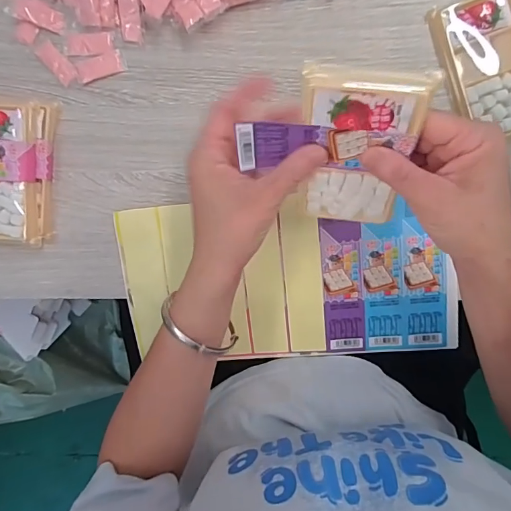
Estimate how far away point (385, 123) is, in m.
0.274
